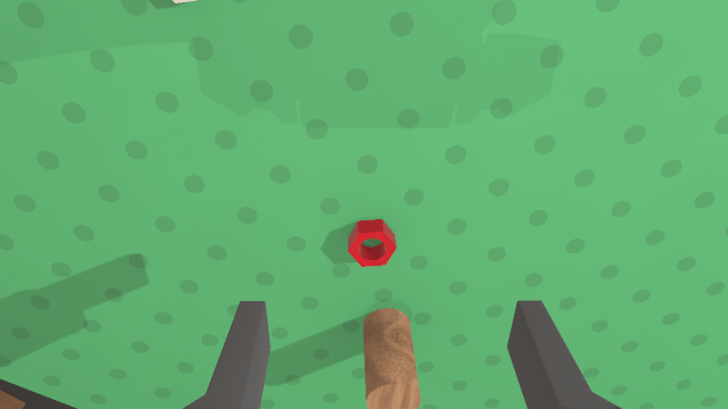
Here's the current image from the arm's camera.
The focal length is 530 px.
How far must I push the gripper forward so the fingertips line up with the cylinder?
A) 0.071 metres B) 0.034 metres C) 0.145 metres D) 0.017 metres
A

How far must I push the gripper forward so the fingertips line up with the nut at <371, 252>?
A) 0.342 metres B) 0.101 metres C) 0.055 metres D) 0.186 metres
B

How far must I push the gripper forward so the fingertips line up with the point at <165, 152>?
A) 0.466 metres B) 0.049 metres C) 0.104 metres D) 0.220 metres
C

